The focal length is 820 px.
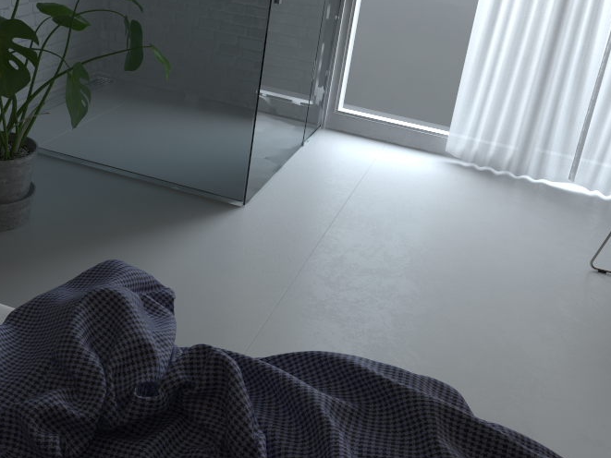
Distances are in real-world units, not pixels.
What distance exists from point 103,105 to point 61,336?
2.21 meters

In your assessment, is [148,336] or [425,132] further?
[425,132]

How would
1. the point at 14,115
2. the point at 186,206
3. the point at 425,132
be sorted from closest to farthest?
the point at 14,115, the point at 186,206, the point at 425,132

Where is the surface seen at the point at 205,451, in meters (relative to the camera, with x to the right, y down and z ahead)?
(-0.15, 0.33, 1.23)

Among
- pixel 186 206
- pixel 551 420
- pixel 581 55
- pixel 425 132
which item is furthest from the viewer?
pixel 425 132

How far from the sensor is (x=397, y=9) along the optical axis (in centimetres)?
408

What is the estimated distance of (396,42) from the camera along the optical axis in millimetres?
4147

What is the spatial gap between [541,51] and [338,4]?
3.28 ft

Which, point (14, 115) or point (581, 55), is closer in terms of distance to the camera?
point (14, 115)

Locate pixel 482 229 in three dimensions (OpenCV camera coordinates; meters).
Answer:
(0.74, 0.00, 3.47)

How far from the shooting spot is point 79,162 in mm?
3467

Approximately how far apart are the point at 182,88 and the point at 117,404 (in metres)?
2.12

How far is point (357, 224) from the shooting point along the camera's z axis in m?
3.33

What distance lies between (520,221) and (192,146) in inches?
57.5

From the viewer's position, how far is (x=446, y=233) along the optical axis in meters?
3.39

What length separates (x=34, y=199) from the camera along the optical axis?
310 cm

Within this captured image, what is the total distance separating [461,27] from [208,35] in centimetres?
151

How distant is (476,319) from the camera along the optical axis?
280cm

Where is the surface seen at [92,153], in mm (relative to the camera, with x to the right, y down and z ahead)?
(-909, -321, 3435)

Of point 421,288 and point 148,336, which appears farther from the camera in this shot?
point 421,288

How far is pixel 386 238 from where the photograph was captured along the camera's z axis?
326cm

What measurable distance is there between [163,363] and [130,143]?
2.16 m

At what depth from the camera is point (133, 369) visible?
1277 mm
